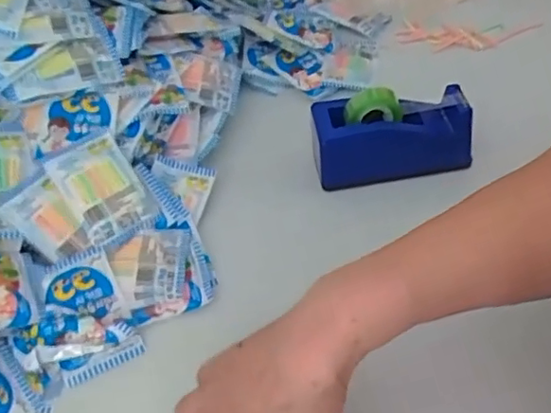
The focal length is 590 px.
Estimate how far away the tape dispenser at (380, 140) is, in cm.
55.5
